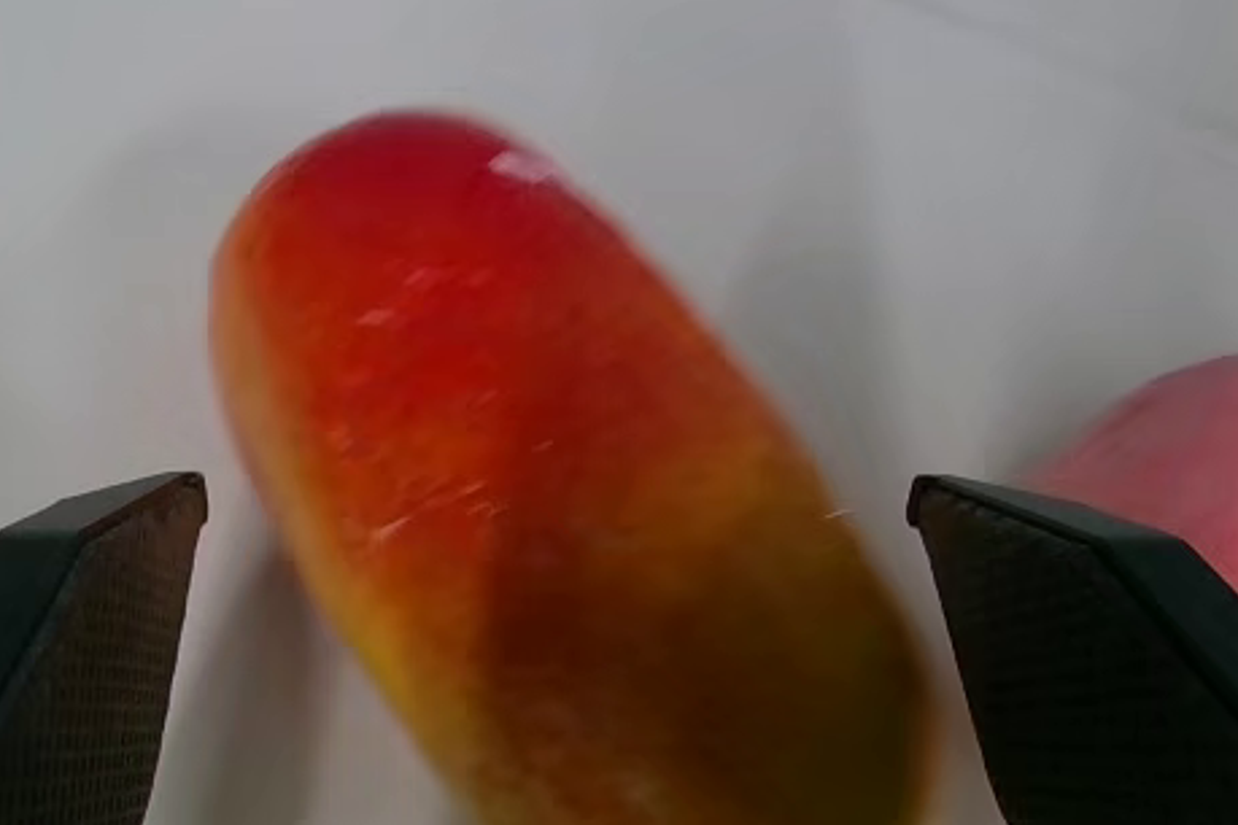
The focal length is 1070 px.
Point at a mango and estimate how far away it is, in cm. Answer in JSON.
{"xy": [575, 597], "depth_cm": 9.2}
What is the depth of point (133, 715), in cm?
8.2
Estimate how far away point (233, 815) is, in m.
0.117
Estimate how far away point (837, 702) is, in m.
0.091
